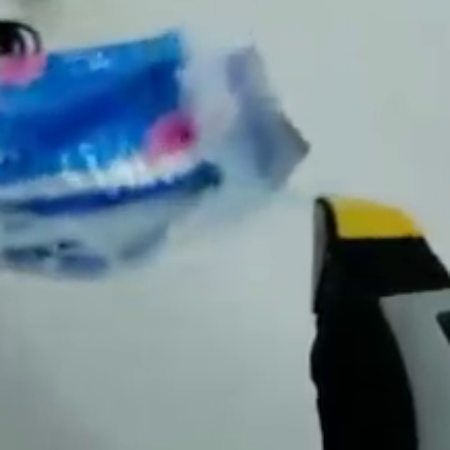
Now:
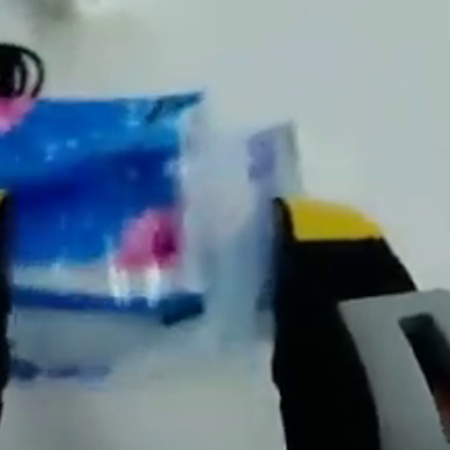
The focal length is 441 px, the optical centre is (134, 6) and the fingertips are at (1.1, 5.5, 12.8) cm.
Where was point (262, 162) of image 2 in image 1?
[238, 75]
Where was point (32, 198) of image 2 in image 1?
[62, 127]
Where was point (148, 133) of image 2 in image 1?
[162, 54]
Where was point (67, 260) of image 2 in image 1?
[102, 165]
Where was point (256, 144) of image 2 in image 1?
[231, 59]
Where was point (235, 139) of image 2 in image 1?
[215, 62]
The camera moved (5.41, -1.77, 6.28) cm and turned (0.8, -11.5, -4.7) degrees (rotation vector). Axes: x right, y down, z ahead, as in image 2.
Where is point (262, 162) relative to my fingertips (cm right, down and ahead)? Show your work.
In image 1: (238, 75)
Lens distortion: too large to triangulate
Estimated depth ~ 18.3 cm
Right of the camera ~ 5.7 cm
Down from the camera ~ 7.0 cm
Offset = (right, down, depth) - fingertips = (5.7, 7.0, 18.3) - (1.1, 5.5, 12.8) = (4.6, 1.5, 5.5) cm
Between the fingers? no
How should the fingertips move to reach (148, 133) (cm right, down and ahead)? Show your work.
In image 1: (162, 54)
Lens distortion: small
Without the rotation = (162, 54) rotated by (-0.8, 11.5, 4.7) degrees = (249, 68)
Disparity in x = 249 - 148 = 101 px
Pixels from centre = 249 - 134 = 115 px
Depth = (focal length * move right - pixels from centre * move ahead) / disparity = (441 * 5.41 - 115 * 6.28) / 101 = (2385.81 - 722.2) / 101 = 1663.61 / 101 = 16.5 cm
Right of the camera ~ 0.5 cm
Down from the camera ~ 4.9 cm
Offset = (right, down, depth) - fingertips = (0.5, 4.9, 16.5) - (1.1, 5.5, 12.8) = (-0.6, -0.6, 3.7) cm
Between the fingers? no
